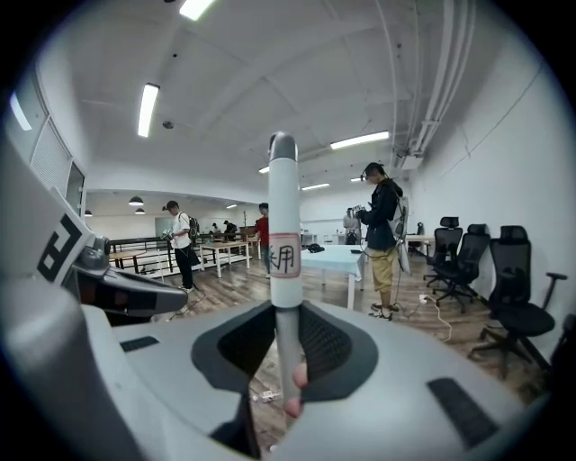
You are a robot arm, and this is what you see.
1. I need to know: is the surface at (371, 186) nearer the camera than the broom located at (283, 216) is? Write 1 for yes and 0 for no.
0
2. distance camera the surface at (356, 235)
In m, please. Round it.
Somewhere near 3.35 meters.
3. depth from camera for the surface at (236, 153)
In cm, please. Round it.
I'd say 379 centimeters.
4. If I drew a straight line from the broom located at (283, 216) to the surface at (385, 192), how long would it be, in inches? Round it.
Just about 58 inches.
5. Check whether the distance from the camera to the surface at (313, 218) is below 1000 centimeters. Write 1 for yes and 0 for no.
1
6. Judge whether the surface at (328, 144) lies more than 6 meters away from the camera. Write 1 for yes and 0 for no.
0
